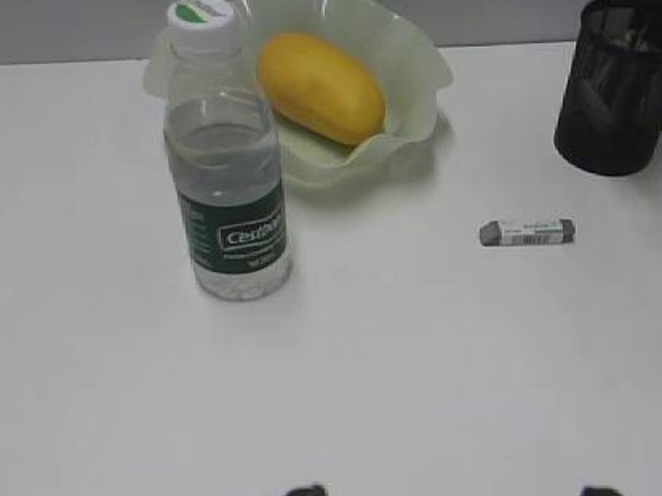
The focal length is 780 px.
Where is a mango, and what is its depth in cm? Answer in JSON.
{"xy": [314, 82], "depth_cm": 55.9}
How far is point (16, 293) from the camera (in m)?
0.47
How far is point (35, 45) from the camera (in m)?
0.61
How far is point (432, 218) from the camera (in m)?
0.55
